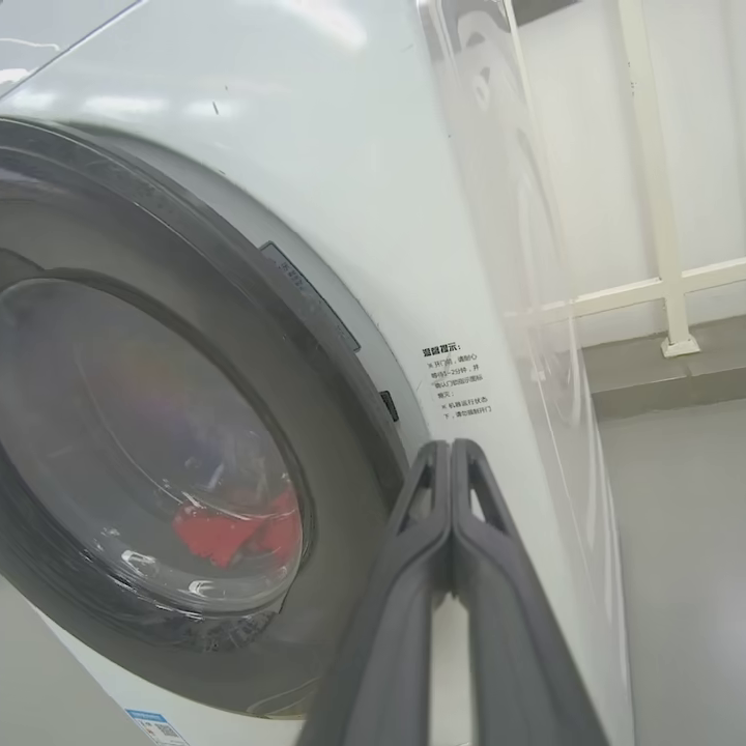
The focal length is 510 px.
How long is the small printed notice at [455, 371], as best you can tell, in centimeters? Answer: roughly 4.6cm
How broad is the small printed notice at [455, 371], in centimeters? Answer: roughly 3.0cm
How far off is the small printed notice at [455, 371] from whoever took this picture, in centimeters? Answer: roughly 29.1cm
